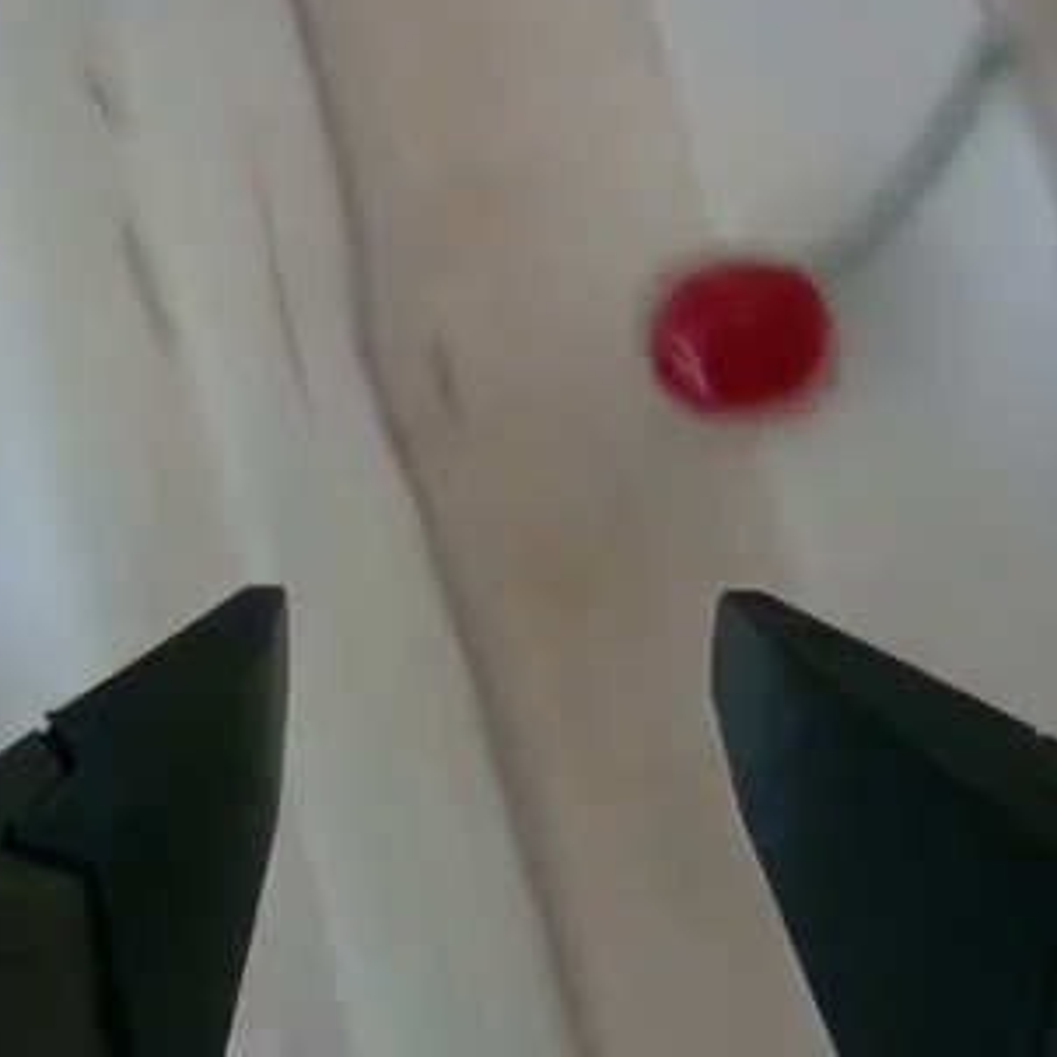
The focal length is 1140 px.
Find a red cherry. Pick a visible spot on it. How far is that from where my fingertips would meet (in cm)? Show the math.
Where the fingertips would meet: pixel (506, 637), depth ≈ 11.0 cm
Red cherry: pixel (736, 323), depth ≈ 14.7 cm
Forward = object depth - fingertip depth = 14.7 - 11.0 = 3.7 cm
Right of the fingertips ≈ 3.4 cm
Down from the fingertips ≈ -3.4 cm
Total distance = √(forward² + right² + down²) = √(3.7² + 3.4² + (-3.4)²) = 6.1 cm
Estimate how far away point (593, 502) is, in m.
0.17
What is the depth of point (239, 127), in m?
0.19
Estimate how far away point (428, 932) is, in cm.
18.8
